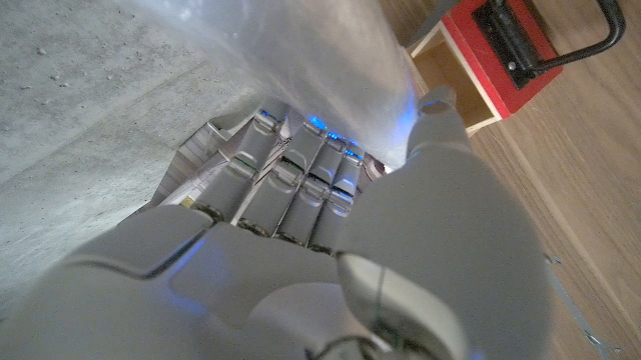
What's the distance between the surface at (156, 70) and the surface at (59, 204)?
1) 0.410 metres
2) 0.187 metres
1
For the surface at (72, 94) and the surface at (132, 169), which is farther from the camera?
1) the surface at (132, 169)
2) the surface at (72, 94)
1
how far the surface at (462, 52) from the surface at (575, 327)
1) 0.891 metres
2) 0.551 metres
2
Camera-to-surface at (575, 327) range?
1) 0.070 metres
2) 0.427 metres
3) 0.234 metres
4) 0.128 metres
2
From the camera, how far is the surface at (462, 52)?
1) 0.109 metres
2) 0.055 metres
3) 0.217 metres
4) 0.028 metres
3
